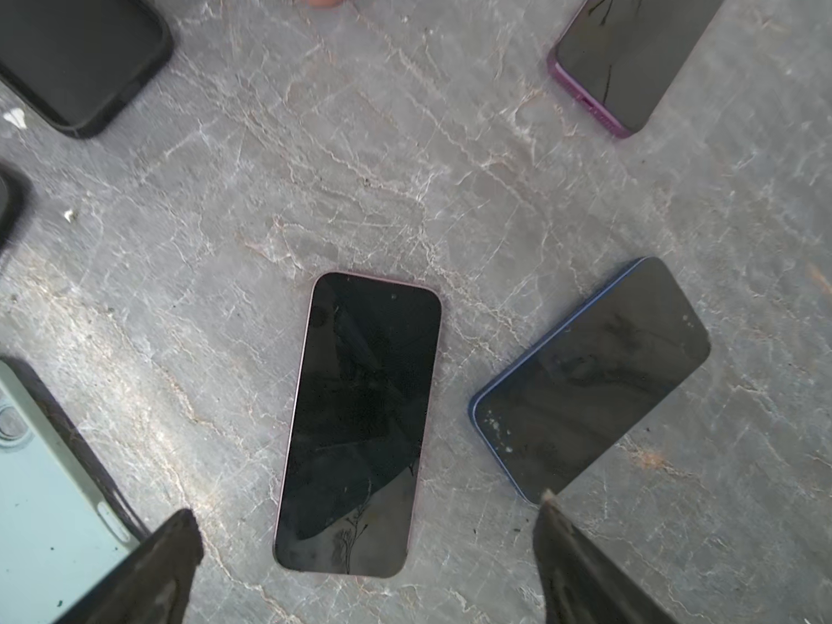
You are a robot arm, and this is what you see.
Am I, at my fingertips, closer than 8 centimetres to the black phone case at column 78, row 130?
no
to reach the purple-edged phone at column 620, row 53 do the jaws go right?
yes
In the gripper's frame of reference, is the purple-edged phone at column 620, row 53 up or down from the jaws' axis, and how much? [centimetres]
up 12 centimetres
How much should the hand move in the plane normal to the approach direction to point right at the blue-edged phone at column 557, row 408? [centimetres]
right 11 centimetres / down 5 centimetres
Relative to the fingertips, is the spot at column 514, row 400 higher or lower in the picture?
higher
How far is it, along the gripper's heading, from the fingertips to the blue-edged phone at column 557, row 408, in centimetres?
11 centimetres
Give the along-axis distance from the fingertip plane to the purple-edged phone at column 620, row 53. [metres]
0.20 metres
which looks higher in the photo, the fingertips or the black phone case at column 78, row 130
the black phone case at column 78, row 130
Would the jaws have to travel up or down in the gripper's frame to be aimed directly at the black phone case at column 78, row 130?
up
